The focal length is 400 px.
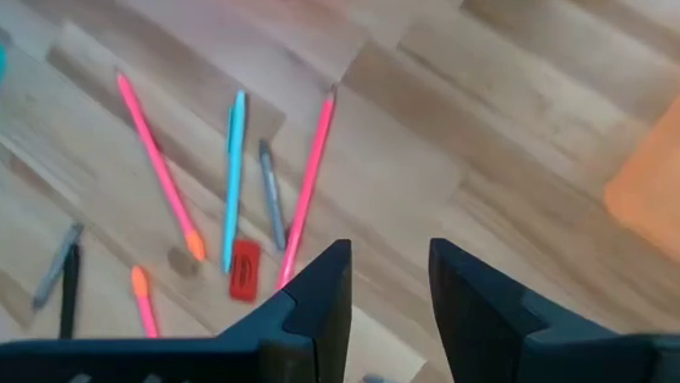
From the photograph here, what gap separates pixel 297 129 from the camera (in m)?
0.31

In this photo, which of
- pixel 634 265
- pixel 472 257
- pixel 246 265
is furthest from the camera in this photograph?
pixel 246 265

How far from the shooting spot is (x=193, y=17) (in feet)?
1.10

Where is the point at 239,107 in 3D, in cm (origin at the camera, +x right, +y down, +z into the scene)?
(-8.0, -6.7, 31.9)

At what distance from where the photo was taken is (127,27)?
0.35 m

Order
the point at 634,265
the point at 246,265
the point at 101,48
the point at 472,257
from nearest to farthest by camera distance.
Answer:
1. the point at 472,257
2. the point at 634,265
3. the point at 246,265
4. the point at 101,48

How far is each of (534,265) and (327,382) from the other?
24.7 cm

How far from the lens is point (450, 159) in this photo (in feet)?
0.94

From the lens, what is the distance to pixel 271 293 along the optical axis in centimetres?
31.8

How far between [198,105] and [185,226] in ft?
0.33

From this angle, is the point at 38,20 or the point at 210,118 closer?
the point at 210,118

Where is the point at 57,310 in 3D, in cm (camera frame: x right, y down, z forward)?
(-25.4, 10.7, 36.6)

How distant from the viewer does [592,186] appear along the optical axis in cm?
26.3

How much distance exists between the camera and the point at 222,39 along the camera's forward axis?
0.33 metres

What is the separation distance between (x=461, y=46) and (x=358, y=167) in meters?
0.12

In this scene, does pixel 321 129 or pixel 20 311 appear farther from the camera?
pixel 20 311

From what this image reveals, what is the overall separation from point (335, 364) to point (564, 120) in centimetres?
26.1

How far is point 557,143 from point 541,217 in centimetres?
5.3

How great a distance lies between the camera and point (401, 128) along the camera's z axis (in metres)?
0.29

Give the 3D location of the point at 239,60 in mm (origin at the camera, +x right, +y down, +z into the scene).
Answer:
(-82, -108, 326)

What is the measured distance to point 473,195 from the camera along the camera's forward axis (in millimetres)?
282

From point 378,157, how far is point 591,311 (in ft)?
0.60

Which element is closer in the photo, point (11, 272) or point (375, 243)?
point (375, 243)
